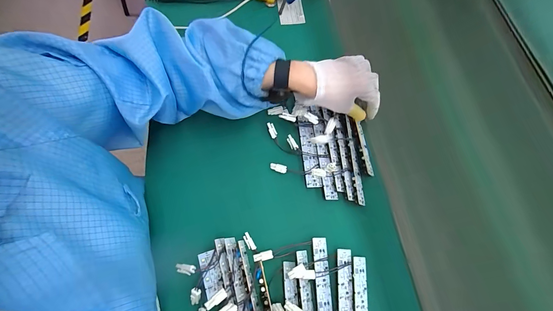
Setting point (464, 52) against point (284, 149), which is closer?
point (284, 149)

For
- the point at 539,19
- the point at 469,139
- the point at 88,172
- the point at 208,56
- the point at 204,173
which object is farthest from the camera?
the point at 539,19

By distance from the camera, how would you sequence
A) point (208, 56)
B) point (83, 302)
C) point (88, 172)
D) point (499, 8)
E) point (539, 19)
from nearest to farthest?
point (83, 302) → point (88, 172) → point (208, 56) → point (499, 8) → point (539, 19)

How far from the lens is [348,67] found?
35.4 cm

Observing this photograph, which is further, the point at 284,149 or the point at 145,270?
the point at 284,149

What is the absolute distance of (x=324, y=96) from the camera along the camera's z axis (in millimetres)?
344

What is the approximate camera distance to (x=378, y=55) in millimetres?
817

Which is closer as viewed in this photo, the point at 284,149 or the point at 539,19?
the point at 284,149

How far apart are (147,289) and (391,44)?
86.1cm

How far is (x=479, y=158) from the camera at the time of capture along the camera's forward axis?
461 mm

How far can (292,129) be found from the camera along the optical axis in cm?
41.2

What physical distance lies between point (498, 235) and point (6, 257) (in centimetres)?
60.5

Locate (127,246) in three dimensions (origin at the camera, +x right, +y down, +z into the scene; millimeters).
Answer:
(-147, 90, 254)

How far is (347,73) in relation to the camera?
1.137 ft

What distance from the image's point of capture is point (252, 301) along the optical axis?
1.064 feet

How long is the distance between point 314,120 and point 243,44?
0.471 ft

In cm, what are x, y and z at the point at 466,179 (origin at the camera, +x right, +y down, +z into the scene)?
(34.4, 4.4, 46.5)

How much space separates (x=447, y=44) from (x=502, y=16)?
0.129m

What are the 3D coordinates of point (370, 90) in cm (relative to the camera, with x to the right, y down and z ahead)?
(13.3, -9.1, 36.2)

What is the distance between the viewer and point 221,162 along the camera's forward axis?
0.412m

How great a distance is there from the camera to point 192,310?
0.329 m

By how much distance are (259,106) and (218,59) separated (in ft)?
0.288

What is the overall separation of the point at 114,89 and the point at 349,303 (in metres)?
0.385
